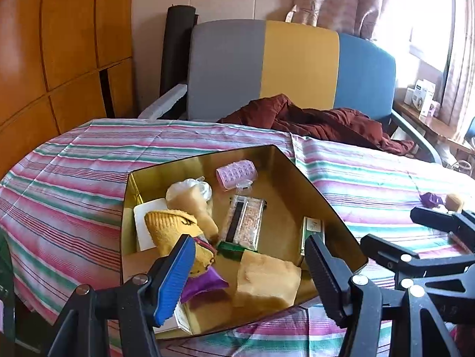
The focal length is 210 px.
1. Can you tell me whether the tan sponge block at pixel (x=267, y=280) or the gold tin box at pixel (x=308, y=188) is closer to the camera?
The tan sponge block
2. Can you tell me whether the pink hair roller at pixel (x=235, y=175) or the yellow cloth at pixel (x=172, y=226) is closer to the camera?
The yellow cloth
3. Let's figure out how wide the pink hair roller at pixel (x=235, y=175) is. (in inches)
~1.6 in
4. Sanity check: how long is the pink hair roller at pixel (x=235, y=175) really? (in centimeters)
~7.0 cm
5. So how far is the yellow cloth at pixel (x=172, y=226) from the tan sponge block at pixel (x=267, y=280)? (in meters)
~0.113 m
